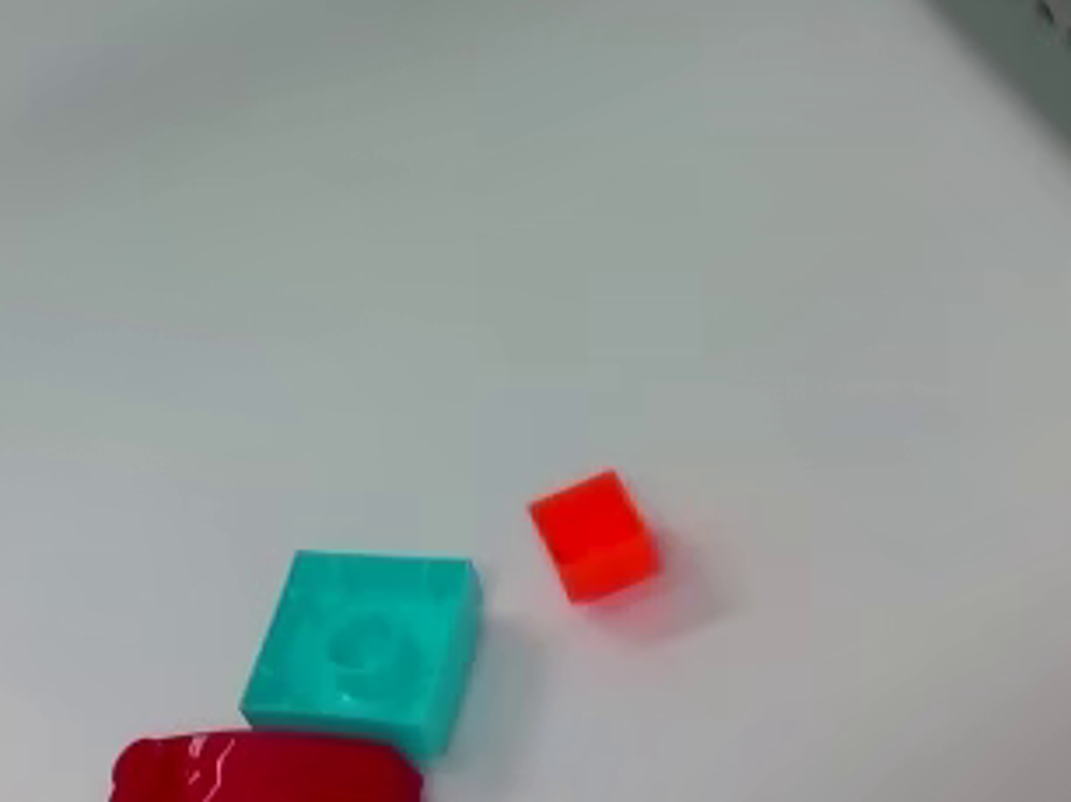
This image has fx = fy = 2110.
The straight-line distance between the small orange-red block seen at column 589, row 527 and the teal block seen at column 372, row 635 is 38 mm.
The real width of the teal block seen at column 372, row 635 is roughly 33 mm.
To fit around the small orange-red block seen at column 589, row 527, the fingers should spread 15 mm.
